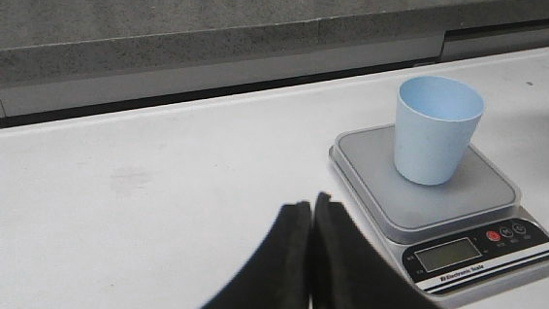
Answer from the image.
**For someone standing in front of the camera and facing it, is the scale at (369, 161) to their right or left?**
Left.

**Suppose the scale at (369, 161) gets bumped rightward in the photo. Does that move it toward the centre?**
No.

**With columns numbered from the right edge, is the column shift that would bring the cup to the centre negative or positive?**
Positive.

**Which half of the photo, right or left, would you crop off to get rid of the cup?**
Right.

